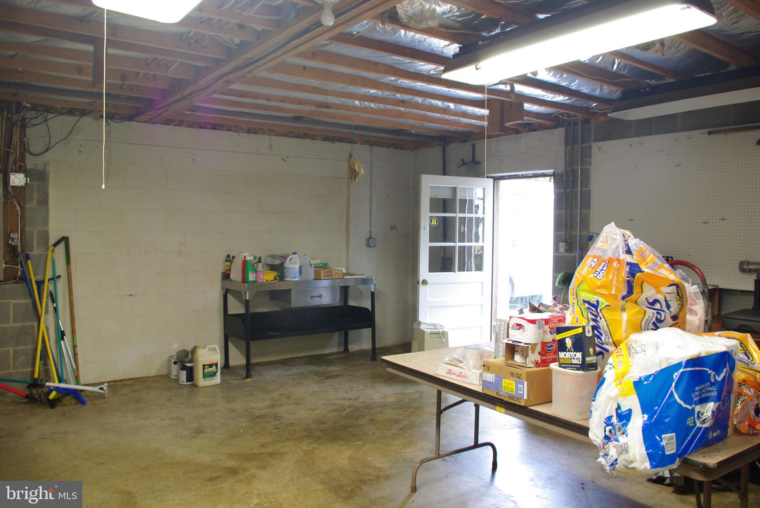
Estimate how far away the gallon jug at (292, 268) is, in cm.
593.4
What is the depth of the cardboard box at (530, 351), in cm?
268.9
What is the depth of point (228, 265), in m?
5.684
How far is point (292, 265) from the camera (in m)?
5.861
